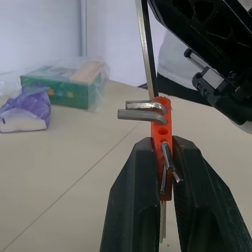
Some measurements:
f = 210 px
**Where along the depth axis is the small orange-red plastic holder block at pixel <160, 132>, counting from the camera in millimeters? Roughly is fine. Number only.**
89

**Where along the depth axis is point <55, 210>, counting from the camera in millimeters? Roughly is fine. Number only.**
284

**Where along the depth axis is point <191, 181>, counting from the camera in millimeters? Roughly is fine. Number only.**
63

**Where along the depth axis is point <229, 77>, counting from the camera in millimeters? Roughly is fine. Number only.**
101

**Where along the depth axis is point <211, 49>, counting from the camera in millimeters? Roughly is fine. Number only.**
91

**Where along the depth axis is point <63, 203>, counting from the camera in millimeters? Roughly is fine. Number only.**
294

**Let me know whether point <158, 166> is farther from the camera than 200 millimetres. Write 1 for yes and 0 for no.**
0

